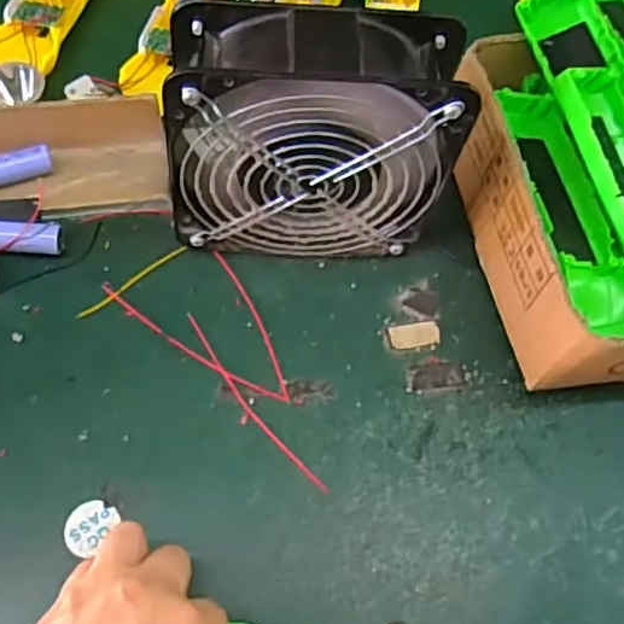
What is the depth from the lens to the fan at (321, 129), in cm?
38.5
